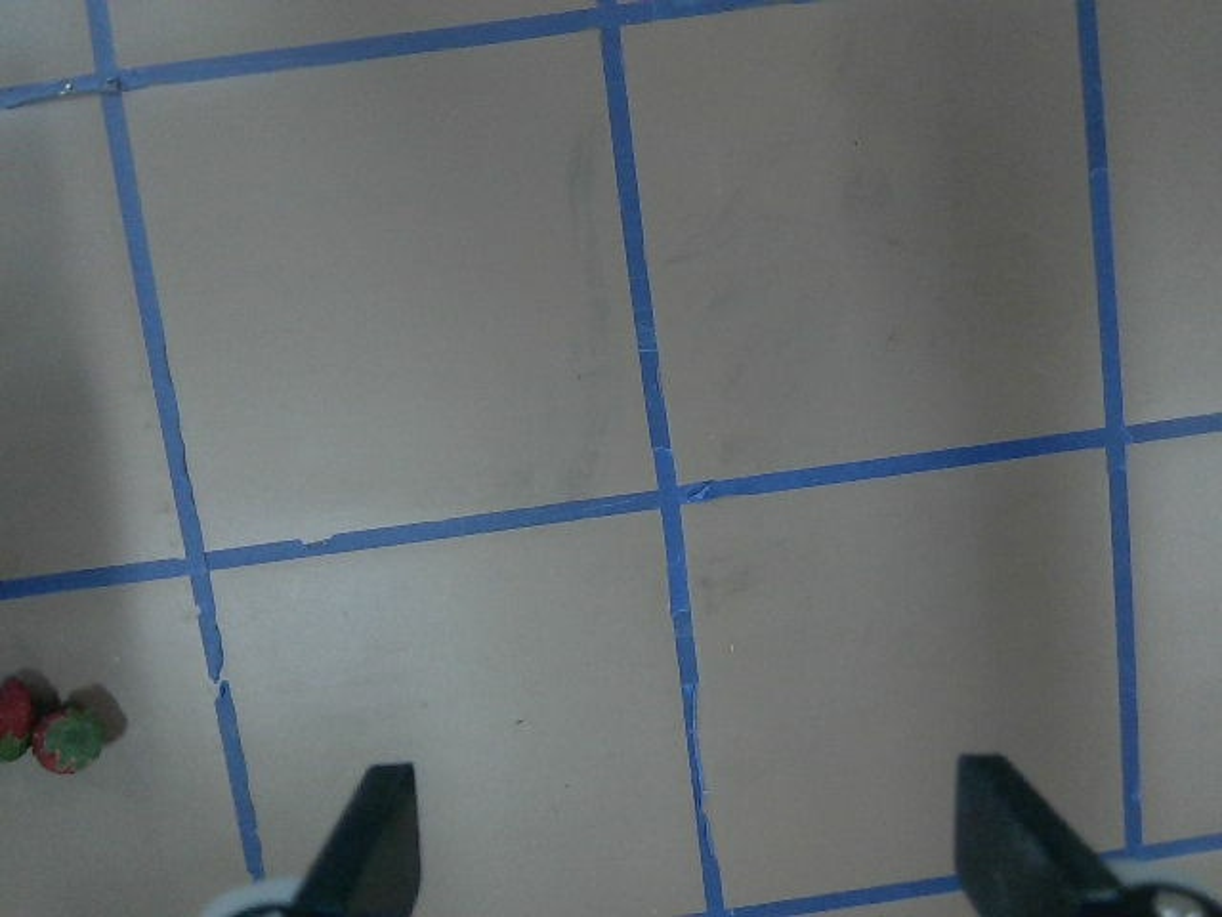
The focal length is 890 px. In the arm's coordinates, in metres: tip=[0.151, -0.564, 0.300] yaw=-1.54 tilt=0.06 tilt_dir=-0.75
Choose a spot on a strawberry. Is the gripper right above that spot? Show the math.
Strawberry: at (14, 696)
Spot straight below the gripper: (619, 536)
Offset right in the picture ≈ -0.307 m
Offset up in the picture ≈ -0.071 m
Picture right, in the arm's axes = (cos(yaw), sin(yaw)) = (cos(-1.54), sin(-1.54)) = (0.031, -1.000)
Picture up, in the arm's axes = (-sin(yaw), cos(yaw)) = (1.000, 0.031)
Move = offset right * picture right + offset up * picture up = -0.307 * (0.031, -1.000) + (-0.071) * (1.000, 0.031) = (-0.081, 0.305) m
Goal = tip + move = (0.151, -0.564) + (-0.081, 0.305) = (0.070, -0.259) m
Length of the move = sqrt((-0.081)^2 + 0.305^2) = 0.316 m
Lined up (within 0.02 m)? 0.316 >= 0.02, so no
